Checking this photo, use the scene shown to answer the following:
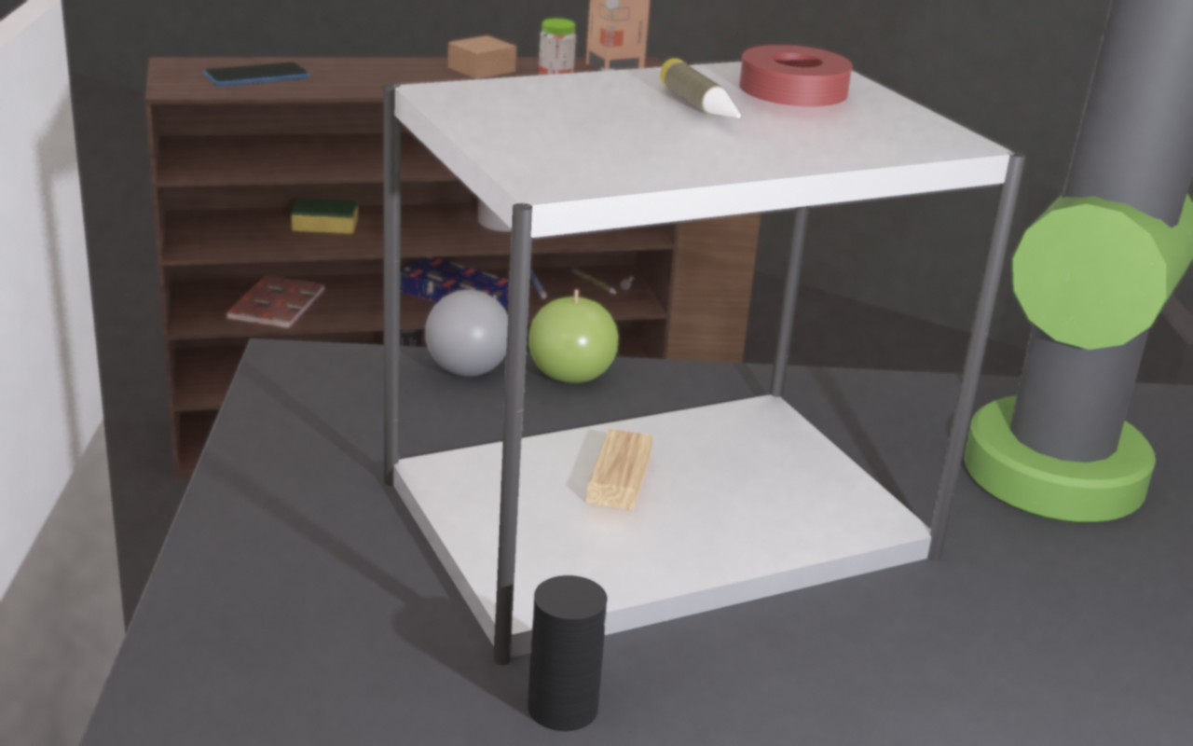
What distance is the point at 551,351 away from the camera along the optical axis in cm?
112.1

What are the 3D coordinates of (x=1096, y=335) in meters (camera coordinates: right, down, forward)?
(0.326, -0.025, 0.964)

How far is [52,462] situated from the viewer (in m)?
1.10

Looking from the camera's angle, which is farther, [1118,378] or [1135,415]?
[1135,415]

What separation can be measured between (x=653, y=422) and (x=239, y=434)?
0.30m

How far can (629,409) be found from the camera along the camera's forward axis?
3.685 ft

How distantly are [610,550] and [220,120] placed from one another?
73.95 inches

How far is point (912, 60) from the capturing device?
3239mm

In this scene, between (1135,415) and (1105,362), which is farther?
(1135,415)

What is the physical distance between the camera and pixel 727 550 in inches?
36.78

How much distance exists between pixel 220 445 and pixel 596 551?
294 mm

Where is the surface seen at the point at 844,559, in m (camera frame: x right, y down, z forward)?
(0.157, 0.118, 0.937)

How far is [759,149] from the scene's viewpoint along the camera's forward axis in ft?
2.70

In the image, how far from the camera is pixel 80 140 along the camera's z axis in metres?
4.15

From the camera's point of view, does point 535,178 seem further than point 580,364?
No

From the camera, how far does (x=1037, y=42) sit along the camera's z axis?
3.08 metres

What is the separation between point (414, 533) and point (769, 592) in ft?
0.76
